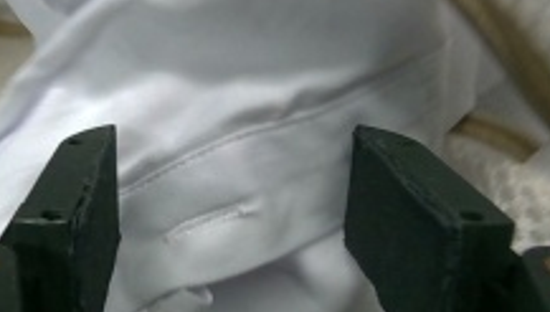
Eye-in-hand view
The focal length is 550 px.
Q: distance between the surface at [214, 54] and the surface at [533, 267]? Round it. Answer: around 6 centimeters
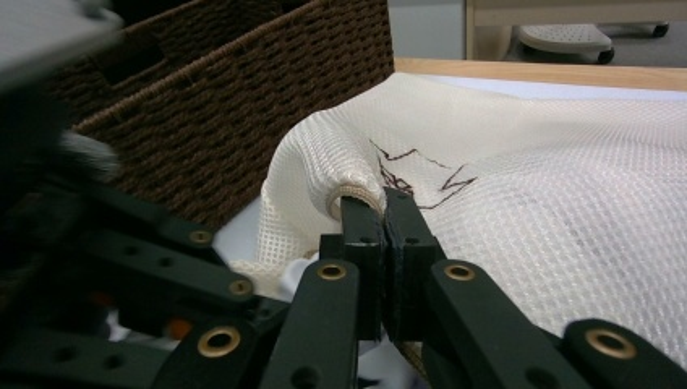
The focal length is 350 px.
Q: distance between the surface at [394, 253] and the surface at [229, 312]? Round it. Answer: around 6 centimeters
